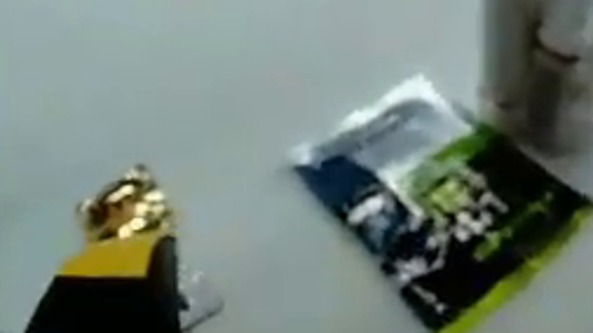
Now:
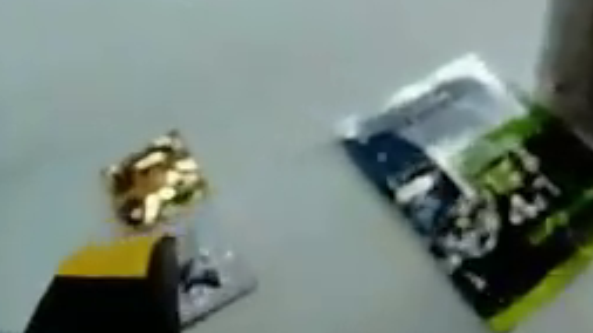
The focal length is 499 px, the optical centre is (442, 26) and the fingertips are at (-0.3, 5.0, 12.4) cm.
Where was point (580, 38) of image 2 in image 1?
[516, 58]
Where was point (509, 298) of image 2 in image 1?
[458, 311]
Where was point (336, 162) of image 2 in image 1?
[291, 188]
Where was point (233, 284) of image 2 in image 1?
[199, 307]
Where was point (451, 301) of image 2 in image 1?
[402, 316]
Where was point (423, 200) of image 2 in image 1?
[373, 221]
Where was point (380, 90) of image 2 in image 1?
[334, 115]
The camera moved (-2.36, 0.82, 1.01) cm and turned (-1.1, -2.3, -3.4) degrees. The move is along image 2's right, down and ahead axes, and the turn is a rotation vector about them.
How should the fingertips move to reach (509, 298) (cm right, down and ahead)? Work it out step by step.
Same point in image 1: (458, 311)
Lens distortion: too large to triangulate
Depth ≈ 21.2 cm
Right of the camera ≈ 3.2 cm
Down from the camera ≈ 13.0 cm
From the fingertips = (right, down, depth) - fingertips = (3.2, 13.0, 21.2) - (-0.3, 5.0, 12.4) = (3.5, 8.0, 8.8) cm
If I closed now, would that point be between the fingertips? no
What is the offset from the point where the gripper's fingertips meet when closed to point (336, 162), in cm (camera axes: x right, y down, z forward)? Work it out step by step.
Same point in image 1: (291, 188)
Lens distortion: too large to triangulate
Depth ≈ 27.8 cm
Right of the camera ≈ -6.2 cm
Down from the camera ≈ 7.9 cm
From the fingertips = (right, down, depth) - fingertips = (-6.2, 7.9, 27.8) - (-0.3, 5.0, 12.4) = (-5.9, 2.9, 15.4) cm
If I closed now, would that point be between the fingertips? no
